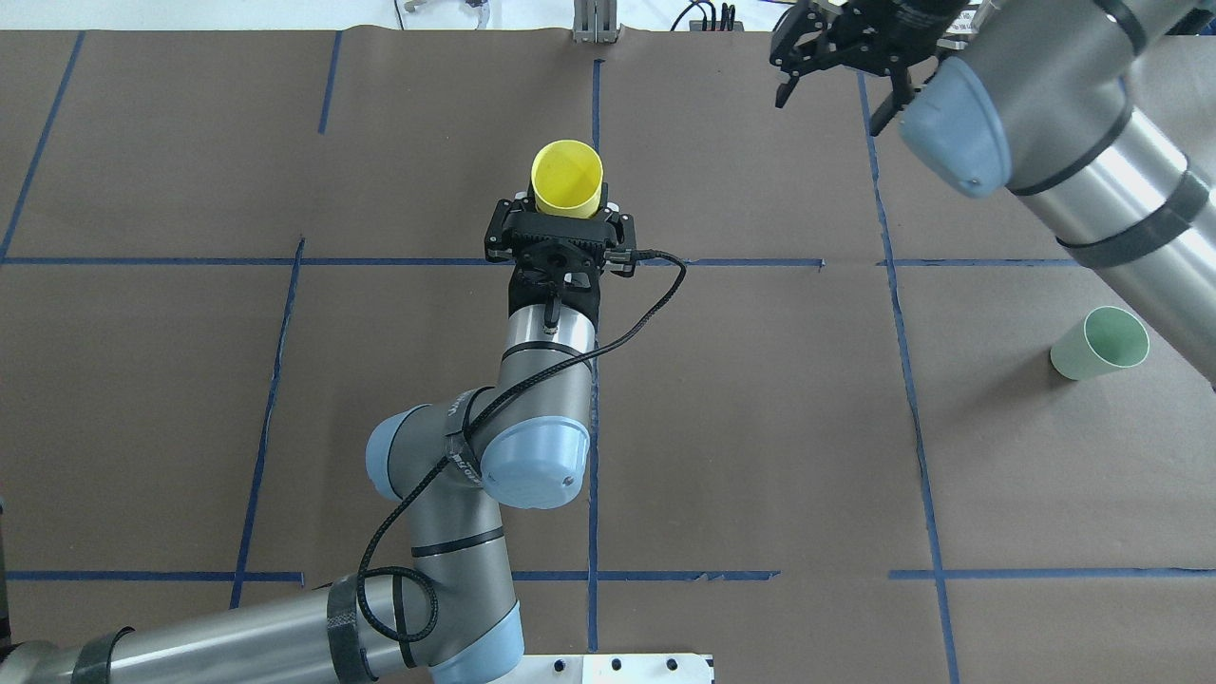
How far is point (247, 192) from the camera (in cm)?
93.4
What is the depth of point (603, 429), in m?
0.82
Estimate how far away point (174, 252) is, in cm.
89.5
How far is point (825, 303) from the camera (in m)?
0.88
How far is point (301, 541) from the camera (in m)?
0.76
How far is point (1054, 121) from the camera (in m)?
0.36
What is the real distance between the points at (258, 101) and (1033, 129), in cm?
100.7
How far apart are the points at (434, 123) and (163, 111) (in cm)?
39.7
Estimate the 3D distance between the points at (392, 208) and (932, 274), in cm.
74.4
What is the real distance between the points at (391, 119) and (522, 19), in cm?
36.0
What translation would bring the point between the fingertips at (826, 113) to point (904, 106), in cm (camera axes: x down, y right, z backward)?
0.7, 5.4, 3.7
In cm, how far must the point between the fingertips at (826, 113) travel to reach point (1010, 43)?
24.6
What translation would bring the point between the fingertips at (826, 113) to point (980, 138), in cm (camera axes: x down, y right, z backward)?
9.3, 1.1, 23.0
